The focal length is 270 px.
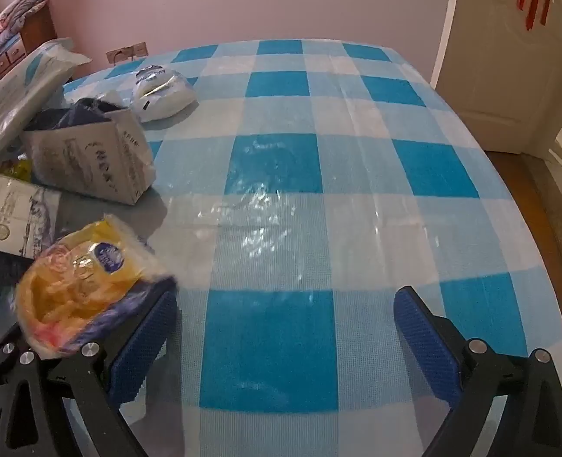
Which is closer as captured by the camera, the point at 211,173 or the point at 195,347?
the point at 195,347

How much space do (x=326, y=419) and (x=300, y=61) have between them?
31.6 cm

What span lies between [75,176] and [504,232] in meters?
0.280

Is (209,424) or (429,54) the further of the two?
(429,54)

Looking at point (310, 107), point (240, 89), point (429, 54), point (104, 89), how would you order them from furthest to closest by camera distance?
1. point (429, 54)
2. point (104, 89)
3. point (240, 89)
4. point (310, 107)

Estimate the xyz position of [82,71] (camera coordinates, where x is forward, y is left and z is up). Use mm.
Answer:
(1261, 1433, 1094)

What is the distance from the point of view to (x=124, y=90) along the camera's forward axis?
0.245m

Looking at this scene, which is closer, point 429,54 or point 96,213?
point 96,213

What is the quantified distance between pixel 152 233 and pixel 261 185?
6.9 centimetres

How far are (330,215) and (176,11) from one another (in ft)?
4.863

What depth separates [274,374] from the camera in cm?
10.0

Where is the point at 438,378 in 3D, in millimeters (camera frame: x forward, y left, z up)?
(65, -50, -49)

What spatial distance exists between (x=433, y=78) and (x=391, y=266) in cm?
98.6

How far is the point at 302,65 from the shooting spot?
0.828 ft

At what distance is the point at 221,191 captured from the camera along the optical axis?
0.506 ft

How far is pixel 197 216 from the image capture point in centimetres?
14.4

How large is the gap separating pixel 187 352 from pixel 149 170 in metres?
0.095

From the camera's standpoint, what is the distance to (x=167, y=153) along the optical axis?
17.5 cm

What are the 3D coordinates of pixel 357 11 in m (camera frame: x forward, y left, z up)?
(0.878, -0.343, 0.972)

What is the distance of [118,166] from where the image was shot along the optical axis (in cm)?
12.3

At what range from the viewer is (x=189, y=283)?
0.123 metres

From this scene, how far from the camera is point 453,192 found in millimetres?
152

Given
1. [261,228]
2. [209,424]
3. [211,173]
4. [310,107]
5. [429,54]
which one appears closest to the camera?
[209,424]
